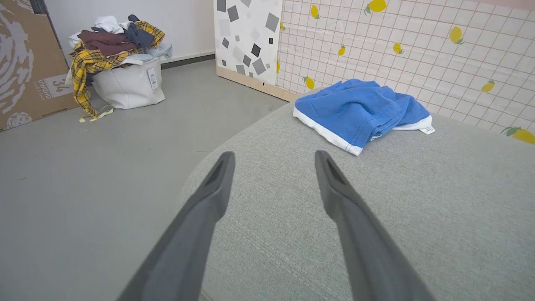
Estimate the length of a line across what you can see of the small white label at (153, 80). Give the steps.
Physical size ≈ 10.5 cm
Endpoints: (150, 68), (155, 88)
Apparent size = √((155 − 150)² + (88 − 68)²) = 21 px
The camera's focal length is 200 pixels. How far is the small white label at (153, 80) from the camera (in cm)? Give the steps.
Distance = focal length × physical size ÷ apparent size = 200 × 10.5 ÷ 21 = 100.0 cm
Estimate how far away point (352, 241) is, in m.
0.063
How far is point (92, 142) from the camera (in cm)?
90.9
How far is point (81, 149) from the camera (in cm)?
86.6
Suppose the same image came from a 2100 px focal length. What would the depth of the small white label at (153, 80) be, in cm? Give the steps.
Distance = focal length × physical size ÷ apparent size = 2100 × 10.5 ÷ 21 = 1050.0 cm
